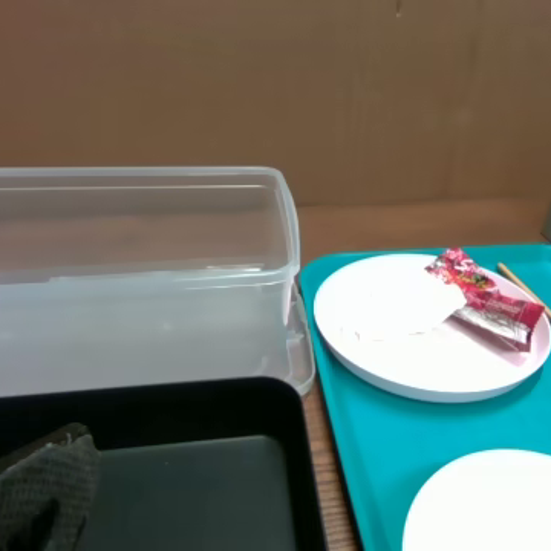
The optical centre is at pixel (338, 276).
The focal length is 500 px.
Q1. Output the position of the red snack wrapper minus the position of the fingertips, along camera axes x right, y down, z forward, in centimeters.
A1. 12.8, -0.5, 28.1

